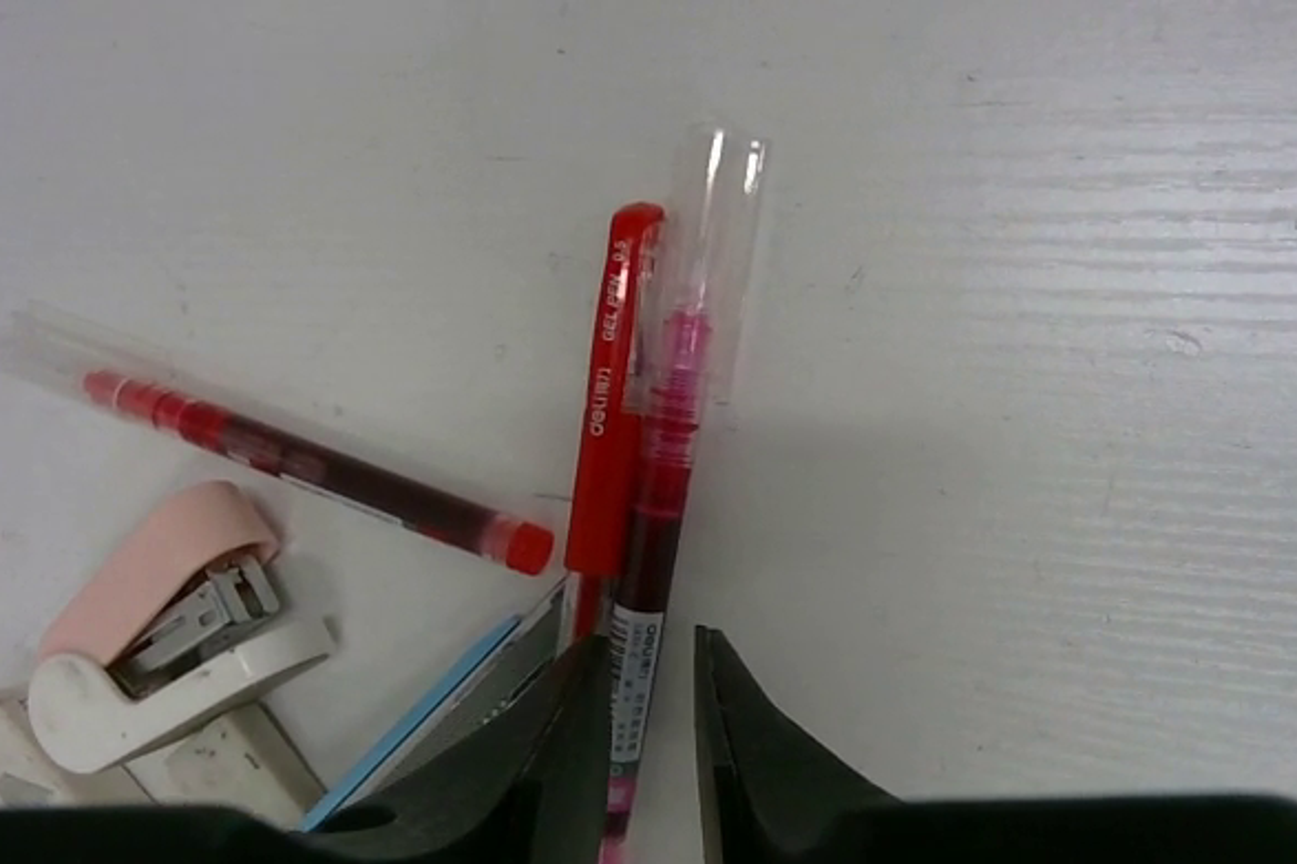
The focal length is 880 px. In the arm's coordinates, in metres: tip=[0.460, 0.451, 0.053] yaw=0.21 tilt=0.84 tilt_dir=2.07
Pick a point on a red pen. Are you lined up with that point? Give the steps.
Red pen: at (606, 462)
Going straight down, the gripper lands at: (670, 639)
Gap right in the picture ≈ -0.009 m
Gap up in the picture ≈ 0.033 m
Picture right, in the arm's axes = (cos(yaw), sin(yaw)) = (cos(0.21), sin(0.21)) = (0.978, 0.208)
Picture up, in the arm's axes = (-sin(yaw), cos(yaw)) = (-0.208, 0.978)
Move = gap right × picture right + gap up × picture up = -0.009 × (0.978, 0.208) + 0.033 × (-0.208, 0.978) = (-0.016, 0.030) m
Goal = tip + move = (0.460, 0.451) + (-0.016, 0.030) = (0.444, 0.481) m
Length of the move = √((-0.016)² + 0.030²) = 0.034 m
Lined up (within 0.02 m)? 0.034 ≥ 0.02, so no
